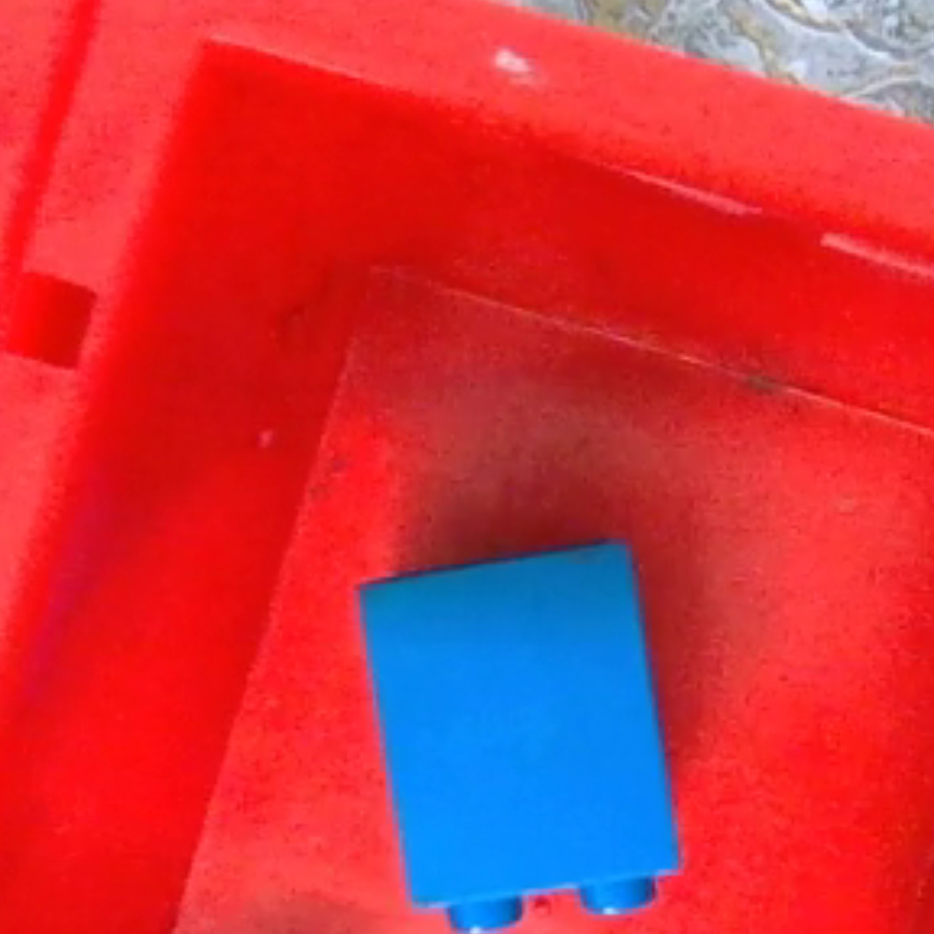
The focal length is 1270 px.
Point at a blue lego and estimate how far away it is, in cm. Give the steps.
Location: (523, 757)
Endpoints: (492, 561), (547, 891)
Apparent span = sqrt((547 - 492)**2 + (891 - 561)**2) = 335 px
Actual span ~ 3.8 cm
Distance from the camera = focal length * actual span / apparent span = 1270 * 3.8 / 335 = 14.4 cm
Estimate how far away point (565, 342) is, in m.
0.174
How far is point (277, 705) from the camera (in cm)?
17.9
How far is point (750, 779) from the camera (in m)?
0.173
